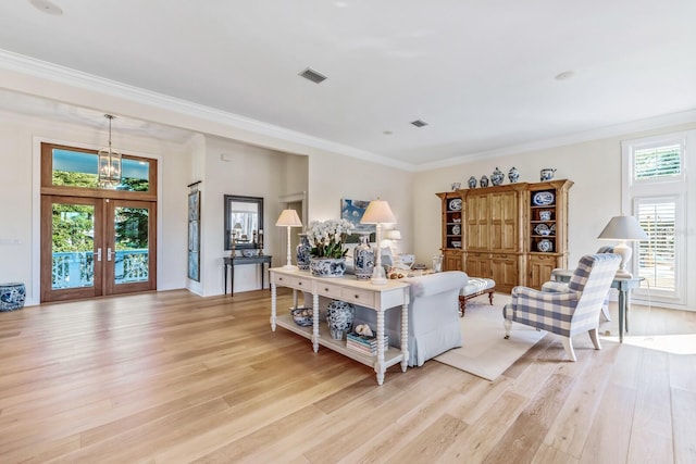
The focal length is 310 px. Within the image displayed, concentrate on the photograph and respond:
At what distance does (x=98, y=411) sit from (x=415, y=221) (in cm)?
731

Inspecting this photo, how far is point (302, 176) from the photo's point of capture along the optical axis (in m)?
6.34

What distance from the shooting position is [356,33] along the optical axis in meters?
2.86

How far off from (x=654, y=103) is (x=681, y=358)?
3.56 metres

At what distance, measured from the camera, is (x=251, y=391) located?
243 cm

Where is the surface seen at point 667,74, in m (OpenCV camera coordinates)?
(3.71, -1.83, 3.57)

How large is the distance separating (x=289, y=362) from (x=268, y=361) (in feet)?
0.71

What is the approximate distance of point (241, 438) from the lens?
6.19 ft

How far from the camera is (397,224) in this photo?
7.90 metres

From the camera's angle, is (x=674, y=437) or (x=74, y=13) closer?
(x=674, y=437)

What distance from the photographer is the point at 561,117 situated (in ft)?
16.1

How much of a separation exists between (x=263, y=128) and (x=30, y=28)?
283 centimetres

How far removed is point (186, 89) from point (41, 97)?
149 centimetres

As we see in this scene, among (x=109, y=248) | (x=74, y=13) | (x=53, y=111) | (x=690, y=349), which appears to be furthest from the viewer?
(x=109, y=248)

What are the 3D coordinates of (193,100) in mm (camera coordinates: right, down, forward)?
(-2155, -1830, 4270)

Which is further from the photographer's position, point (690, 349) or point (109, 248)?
point (109, 248)

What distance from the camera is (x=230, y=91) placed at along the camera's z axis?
158 inches

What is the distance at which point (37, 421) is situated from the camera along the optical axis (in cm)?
204

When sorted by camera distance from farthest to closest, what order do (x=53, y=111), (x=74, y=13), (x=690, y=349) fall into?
(x=53, y=111) > (x=690, y=349) > (x=74, y=13)

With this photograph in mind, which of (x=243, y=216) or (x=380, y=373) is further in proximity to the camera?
(x=243, y=216)

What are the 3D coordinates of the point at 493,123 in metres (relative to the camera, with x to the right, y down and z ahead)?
(2.43, -1.82, 5.15)

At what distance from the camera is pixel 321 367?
2848 mm

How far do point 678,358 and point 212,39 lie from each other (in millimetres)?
5481
